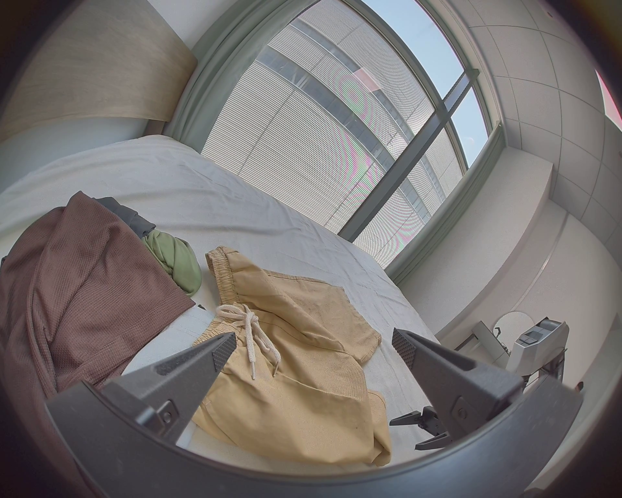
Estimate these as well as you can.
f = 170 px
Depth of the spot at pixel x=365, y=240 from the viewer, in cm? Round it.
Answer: 160 cm
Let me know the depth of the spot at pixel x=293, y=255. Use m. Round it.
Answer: 0.56 m
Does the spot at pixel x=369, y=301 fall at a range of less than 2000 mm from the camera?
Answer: yes
